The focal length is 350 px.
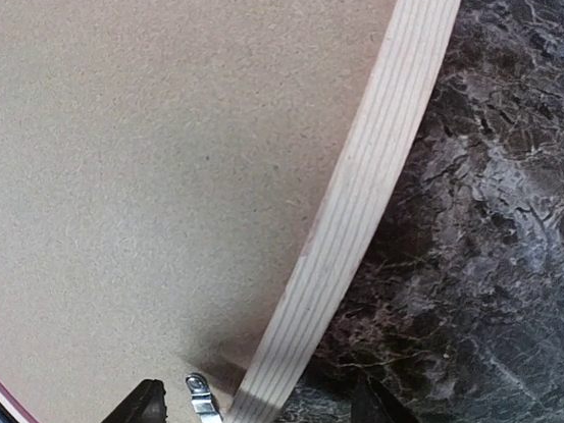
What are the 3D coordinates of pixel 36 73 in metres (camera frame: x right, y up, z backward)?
(-0.107, 0.062, -0.119)

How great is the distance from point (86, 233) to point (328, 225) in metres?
0.09

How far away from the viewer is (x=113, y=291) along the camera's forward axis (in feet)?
0.39

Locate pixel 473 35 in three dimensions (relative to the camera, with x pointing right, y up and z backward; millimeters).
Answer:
(56, 50, -82)

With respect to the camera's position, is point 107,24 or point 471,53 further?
point 107,24

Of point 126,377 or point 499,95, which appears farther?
point 126,377

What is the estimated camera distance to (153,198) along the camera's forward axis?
109mm

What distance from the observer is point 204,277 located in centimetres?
10.7

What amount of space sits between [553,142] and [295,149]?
0.253ft

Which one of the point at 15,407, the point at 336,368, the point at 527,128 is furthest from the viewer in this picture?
the point at 15,407

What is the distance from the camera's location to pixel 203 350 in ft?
0.36

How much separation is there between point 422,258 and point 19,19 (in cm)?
20.2

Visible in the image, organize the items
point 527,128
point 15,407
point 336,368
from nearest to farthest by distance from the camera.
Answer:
point 527,128
point 336,368
point 15,407

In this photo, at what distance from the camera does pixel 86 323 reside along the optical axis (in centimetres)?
12.4

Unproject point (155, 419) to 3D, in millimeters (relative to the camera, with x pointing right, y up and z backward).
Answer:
(-34, -57, -79)

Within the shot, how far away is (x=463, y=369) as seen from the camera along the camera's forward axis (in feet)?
0.31

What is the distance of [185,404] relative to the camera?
0.377 ft

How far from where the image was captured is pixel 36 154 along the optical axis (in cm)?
12.2

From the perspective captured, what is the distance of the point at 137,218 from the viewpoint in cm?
11.1

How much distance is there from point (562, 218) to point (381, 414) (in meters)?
0.08

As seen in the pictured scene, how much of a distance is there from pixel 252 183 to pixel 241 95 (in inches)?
1.03

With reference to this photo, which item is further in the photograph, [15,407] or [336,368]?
[15,407]

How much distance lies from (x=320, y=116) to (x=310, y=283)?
4.5cm
